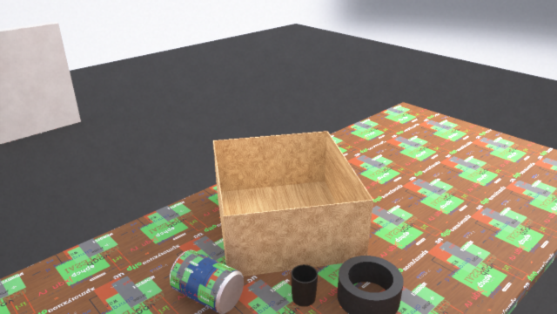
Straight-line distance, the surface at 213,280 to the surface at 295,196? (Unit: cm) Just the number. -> 39
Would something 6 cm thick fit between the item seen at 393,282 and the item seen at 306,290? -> no
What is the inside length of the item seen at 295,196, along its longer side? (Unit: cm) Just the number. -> 30
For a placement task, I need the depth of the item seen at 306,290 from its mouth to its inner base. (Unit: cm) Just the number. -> 5
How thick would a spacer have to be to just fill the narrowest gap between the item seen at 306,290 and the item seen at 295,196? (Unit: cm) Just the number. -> 5
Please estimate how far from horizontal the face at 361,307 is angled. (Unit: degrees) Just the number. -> 90
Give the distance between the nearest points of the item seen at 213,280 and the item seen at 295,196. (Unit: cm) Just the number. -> 2
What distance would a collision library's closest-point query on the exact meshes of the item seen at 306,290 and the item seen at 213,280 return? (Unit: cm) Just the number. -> 8
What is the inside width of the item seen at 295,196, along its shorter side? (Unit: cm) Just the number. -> 27
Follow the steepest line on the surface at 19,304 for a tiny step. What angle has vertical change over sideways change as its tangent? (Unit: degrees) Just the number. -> 0
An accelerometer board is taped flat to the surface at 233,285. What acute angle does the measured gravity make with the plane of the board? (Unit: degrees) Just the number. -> 0
